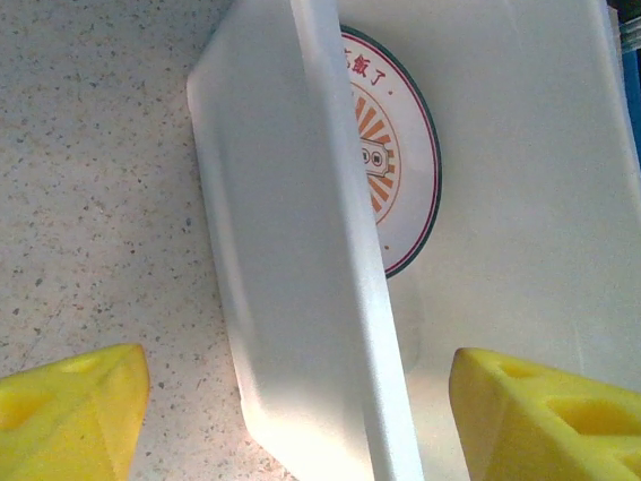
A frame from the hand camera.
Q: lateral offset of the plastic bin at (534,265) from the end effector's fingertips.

0.168 metres to the right or so.

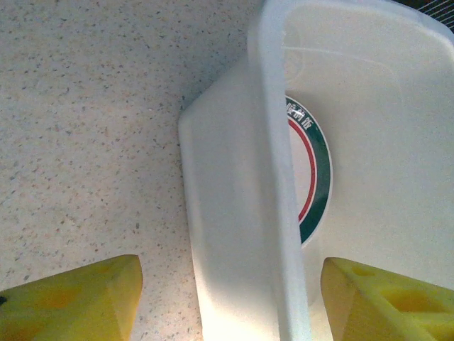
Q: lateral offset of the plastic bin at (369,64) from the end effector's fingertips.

0.120 metres to the right or so.

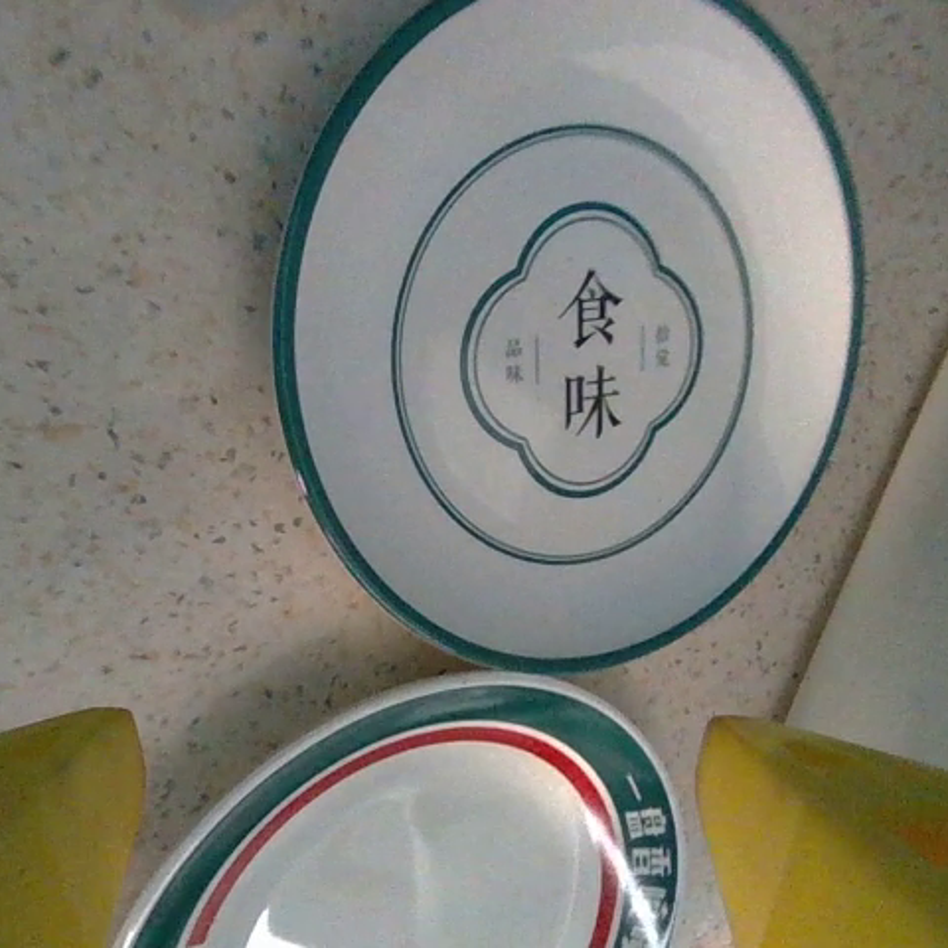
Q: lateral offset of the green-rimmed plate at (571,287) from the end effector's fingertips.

0.041 metres to the right or so.

